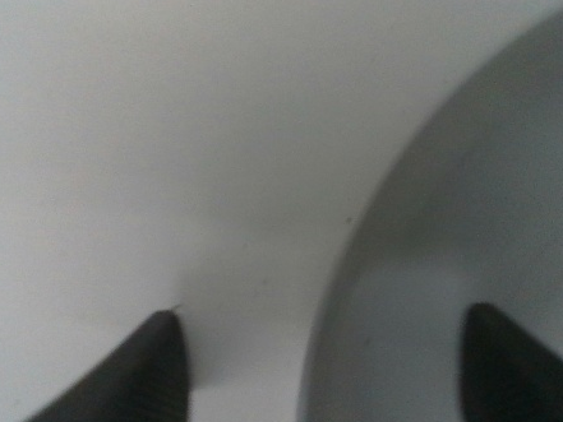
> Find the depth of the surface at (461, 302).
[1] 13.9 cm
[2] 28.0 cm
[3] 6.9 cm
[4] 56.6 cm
[1]
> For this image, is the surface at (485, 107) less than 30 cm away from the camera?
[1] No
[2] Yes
[2]
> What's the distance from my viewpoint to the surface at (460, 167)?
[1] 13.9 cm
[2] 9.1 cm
[1]
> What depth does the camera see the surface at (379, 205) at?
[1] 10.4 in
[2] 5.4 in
[2]
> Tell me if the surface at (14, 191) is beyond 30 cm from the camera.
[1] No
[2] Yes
[1]
